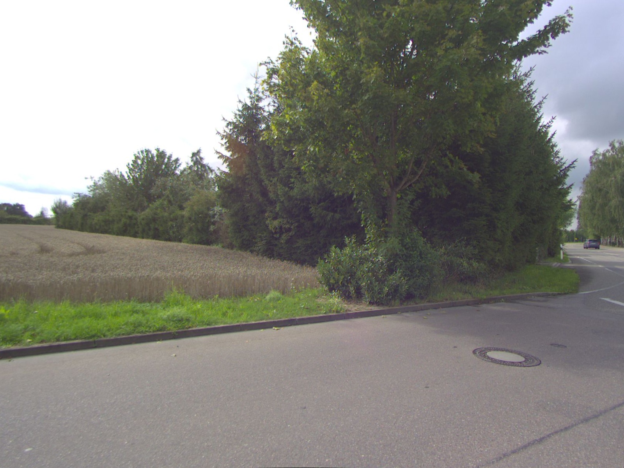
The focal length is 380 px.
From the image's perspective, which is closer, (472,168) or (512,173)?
(472,168)

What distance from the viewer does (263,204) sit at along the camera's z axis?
59.2 feet

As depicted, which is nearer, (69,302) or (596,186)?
(69,302)

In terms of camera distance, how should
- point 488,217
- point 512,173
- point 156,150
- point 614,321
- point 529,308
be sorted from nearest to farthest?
1. point 614,321
2. point 529,308
3. point 488,217
4. point 512,173
5. point 156,150

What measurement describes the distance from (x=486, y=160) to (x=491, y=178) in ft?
1.78

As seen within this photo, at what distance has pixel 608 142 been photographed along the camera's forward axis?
2806 inches

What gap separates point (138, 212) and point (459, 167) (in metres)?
31.2

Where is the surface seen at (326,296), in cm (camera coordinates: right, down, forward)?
(31, 127, 814)

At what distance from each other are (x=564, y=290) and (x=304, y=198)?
9.03 meters

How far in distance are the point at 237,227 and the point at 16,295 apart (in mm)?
14311

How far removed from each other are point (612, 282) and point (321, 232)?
1002 centimetres

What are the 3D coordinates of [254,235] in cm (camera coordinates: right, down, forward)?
(-295, 6, 1943)

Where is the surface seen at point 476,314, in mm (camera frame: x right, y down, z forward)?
(3155, 1486, 7410)

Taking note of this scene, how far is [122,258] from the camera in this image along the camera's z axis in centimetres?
1086

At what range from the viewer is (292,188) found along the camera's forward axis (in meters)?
15.2

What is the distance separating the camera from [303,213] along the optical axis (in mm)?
15922

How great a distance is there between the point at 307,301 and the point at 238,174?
13.5 metres

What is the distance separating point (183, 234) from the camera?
25.8m

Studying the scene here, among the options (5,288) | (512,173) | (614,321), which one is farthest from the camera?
(512,173)

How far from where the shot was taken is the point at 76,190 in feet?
176

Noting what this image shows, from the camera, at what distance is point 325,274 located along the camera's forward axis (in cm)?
875

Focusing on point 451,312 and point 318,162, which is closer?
point 451,312

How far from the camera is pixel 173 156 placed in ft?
148
